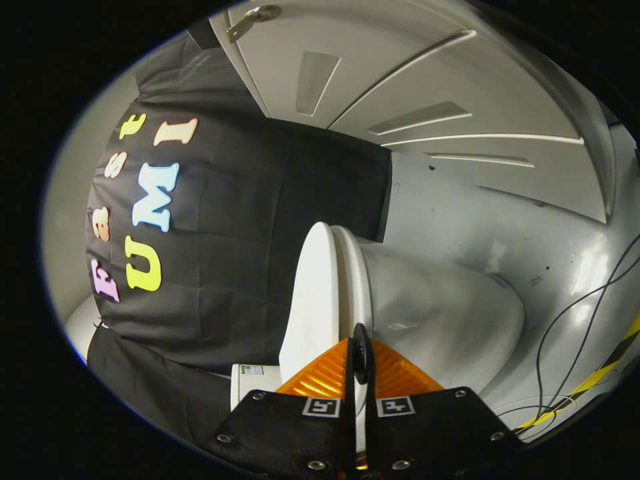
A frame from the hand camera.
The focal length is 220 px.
i need the depth for the point at [252, 157]
[A] 9.2 inches
[B] 38.8 inches
[C] 4.5 inches
[D] 18.9 inches
B
How far away does the point at [491, 227] sit from the point where this was shot?
[A] 38.0 inches
[B] 17.6 inches
B
Quick one: depth of the point at [283, 324]?
[A] 78.6 inches
[B] 23.5 inches
[C] 43.0 inches
[D] 143.8 inches
C
Estimate the camera's range to the point at [239, 221].
[A] 39.8 inches
[B] 57.8 inches
A
Is the point at [280, 404] nearer the camera than the point at [305, 181] is?
[A] No
[B] Yes
B
What's the 3D distance the point at [305, 181] to the point at [252, 157]?
[A] 4.3 inches
[B] 7.2 inches
[C] 12.1 inches
C
